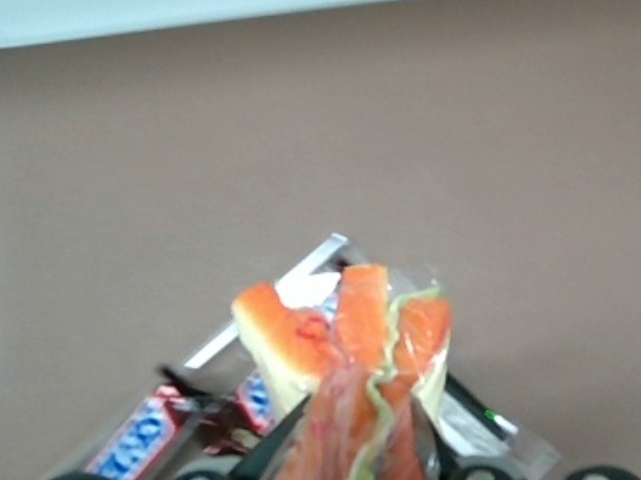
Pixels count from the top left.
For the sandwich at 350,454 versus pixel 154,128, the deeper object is pixel 154,128.
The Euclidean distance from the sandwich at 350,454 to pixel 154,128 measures 42.1 cm.
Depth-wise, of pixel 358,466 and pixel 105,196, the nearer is pixel 358,466.
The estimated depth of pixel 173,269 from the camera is 49.3 cm.
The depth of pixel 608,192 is 47.4 cm.
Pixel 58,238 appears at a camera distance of 50.5 cm.
